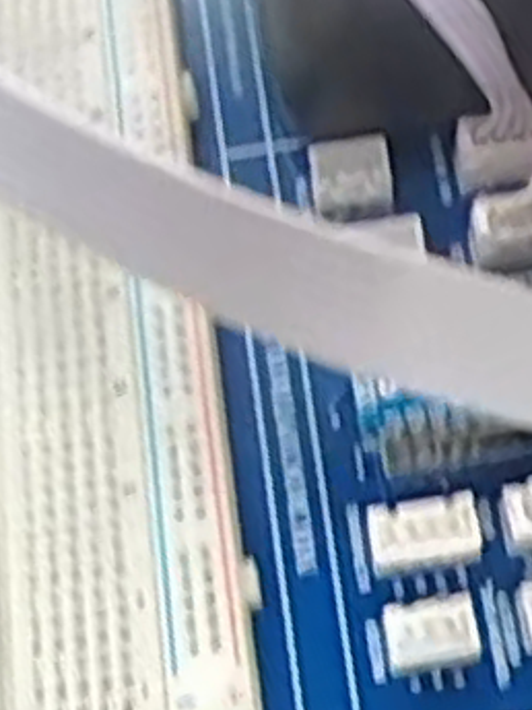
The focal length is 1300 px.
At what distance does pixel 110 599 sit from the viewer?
0.502ft

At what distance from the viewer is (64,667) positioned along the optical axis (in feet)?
0.50

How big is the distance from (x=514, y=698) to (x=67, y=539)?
5.6cm

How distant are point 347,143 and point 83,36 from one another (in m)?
0.04

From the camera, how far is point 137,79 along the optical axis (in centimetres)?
17.5

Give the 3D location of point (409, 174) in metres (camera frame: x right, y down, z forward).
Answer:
(0.019, -0.024, 0.174)

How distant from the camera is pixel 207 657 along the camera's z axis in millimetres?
149

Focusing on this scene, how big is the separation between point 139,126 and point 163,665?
0.07 meters

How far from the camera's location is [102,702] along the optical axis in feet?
0.49

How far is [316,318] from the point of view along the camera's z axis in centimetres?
10.9

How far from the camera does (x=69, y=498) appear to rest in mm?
157

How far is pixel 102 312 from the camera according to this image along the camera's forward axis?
163 millimetres

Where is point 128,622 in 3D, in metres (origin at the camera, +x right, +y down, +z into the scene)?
(-0.015, 0.030, 0.152)

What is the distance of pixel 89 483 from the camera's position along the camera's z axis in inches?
6.20

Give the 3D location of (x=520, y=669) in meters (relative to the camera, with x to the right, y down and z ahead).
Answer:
(0.030, 0.037, 0.156)
